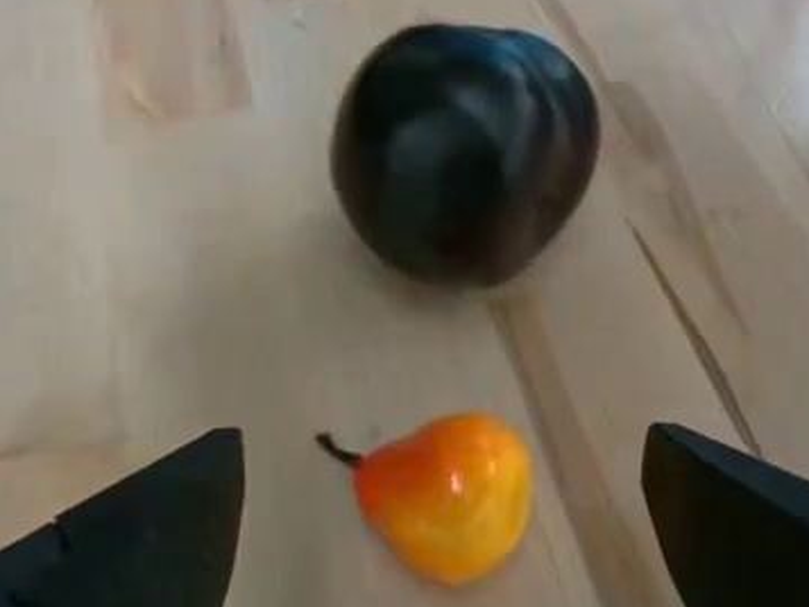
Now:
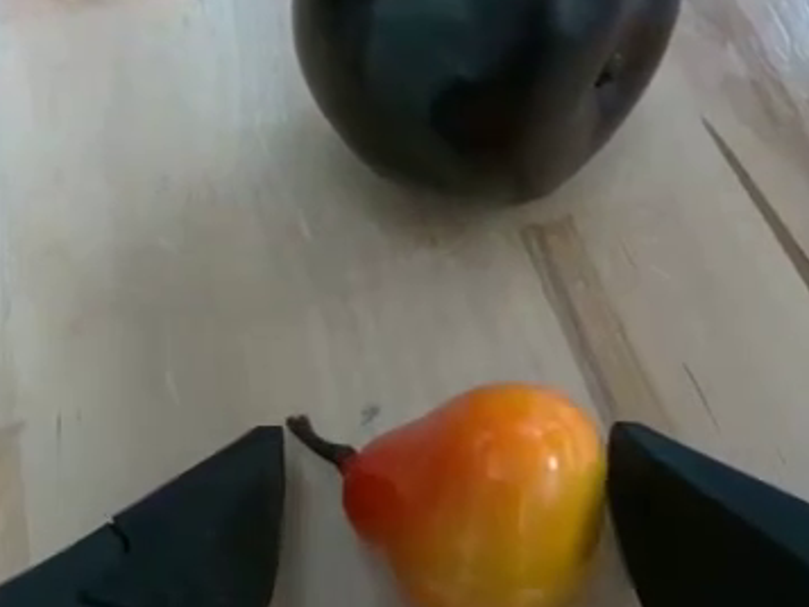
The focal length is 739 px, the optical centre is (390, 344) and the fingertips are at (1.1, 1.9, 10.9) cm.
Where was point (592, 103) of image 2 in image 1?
[534, 224]
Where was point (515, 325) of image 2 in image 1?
[480, 372]
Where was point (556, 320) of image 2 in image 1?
[511, 370]
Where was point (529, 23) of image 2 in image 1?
[485, 174]
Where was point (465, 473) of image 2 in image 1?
[435, 471]
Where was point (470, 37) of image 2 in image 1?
[448, 180]
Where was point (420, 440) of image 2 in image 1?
[406, 450]
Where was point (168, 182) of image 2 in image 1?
[229, 256]
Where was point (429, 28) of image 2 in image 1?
[422, 173]
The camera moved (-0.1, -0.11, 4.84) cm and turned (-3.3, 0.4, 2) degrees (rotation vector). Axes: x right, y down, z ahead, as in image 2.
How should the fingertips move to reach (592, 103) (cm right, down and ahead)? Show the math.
Match in image 1: (534, 224)
Lens distortion: small
With the camera's turn undone = (534, 224) rotated by (3.3, -0.4, -2) degrees = (525, 175)
Parallax in y = 175 − 103 = 72 px
Pixels from centre = 175 − 344 = -169 px
Depth = (focal length × move down − pixels from centre × move ahead) / parallax = (739 × (-0.11) − (-169) × 4.84) / 72 = (-81.29 − (-817.96)) / 72 = 736.67 / 72 = 10.2 cm
Right of the camera = (x − centre x) × depth / focal length = (592 − 390) × 10.2 / 739 = 2.8 cm
Down from the camera = (y − centre y) × depth / focal length = (103 − 344) × 10.2 / 739 = -3.3 cm
Offset = (right, down, depth) − fingertips = (2.8, -3.3, 10.2) − (1.1, 1.9, 10.9) = (1.7, -5.2, -0.7) cm
Between the fingers? no
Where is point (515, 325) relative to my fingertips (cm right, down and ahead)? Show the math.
Match in image 1: (480, 372)
Lens distortion: small
With the camera's turn undone = (480, 372) rotated by (3.3, -0.4, -2) degrees = (475, 326)
Parallax in x = 475 − 515 = -40 px
Pixels from centre = 475 − 390 = 85 px
Depth = (focal length × move right − pixels from centre × move ahead) / parallax = (739 × (-0.1) − 85 × 4.84) / (-40) = (-73.9 − 411.4) / (-40) = -485.3 / (-40) = 12.1 cm
Right of the camera = (x − centre x) × depth / focal length = (515 − 390) × 12.1 / 739 = 2.0 cm
Down from the camera = (y − centre y) × depth / focal length = (325 − 344) × 12.1 / 739 = -0.3 cm
Offset = (right, down, depth) − fingertips = (2.0, -0.3, 12.1) − (1.1, 1.9, 10.9) = (0.9, -2.2, 1.2) cm
Between the fingers? no
